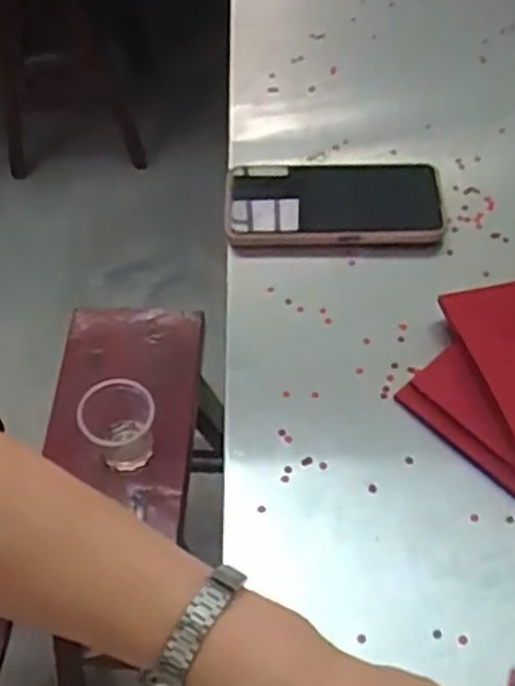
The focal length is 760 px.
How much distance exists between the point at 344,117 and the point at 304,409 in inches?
12.28

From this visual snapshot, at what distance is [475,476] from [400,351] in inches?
4.01

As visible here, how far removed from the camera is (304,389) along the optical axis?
505mm

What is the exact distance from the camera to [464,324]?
511 mm

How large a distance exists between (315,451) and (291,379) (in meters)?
0.054

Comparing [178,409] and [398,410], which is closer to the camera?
[398,410]

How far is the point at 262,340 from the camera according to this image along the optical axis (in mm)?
527

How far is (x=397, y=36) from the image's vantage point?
0.725m

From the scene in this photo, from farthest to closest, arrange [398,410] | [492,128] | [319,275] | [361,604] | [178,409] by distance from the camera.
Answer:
[178,409], [492,128], [319,275], [398,410], [361,604]

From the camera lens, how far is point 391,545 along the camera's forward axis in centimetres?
44.0

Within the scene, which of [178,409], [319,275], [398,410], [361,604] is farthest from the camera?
[178,409]

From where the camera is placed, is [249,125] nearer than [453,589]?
No

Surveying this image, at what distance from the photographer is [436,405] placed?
0.492 meters

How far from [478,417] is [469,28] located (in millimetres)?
420

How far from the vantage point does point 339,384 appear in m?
0.506

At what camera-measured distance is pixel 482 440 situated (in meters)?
0.475

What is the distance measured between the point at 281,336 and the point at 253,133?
248 mm

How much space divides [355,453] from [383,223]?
0.617 feet

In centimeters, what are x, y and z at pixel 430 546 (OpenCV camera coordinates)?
(10.3, 12.1, 43.8)

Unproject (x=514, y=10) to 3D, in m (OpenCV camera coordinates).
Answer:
(0.239, -0.307, 0.730)

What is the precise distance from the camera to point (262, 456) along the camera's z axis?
0.476 metres

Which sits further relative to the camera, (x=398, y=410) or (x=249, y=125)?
(x=249, y=125)

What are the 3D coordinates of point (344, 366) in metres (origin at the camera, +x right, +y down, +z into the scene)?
(0.059, 0.016, 0.512)
